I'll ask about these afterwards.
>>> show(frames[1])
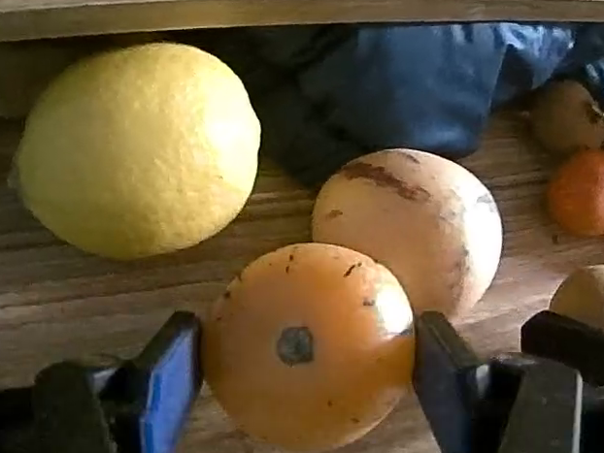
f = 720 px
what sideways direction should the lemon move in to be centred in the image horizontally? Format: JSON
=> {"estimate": "right"}
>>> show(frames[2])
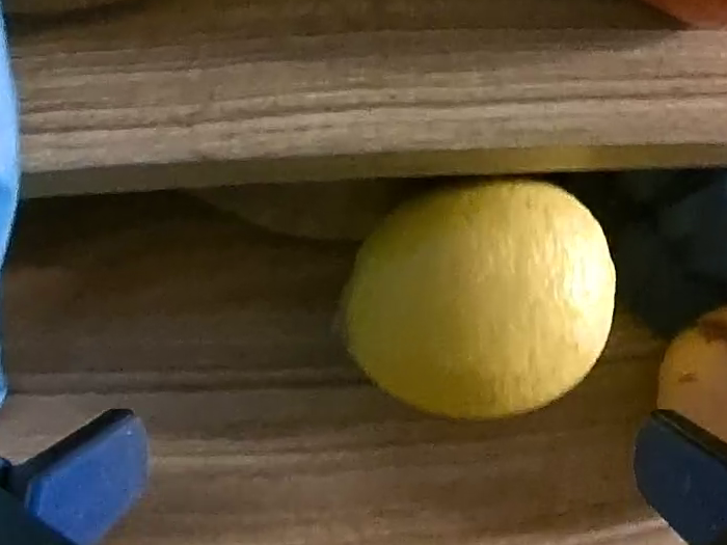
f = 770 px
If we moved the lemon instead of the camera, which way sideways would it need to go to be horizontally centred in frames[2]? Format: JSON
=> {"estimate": "left"}
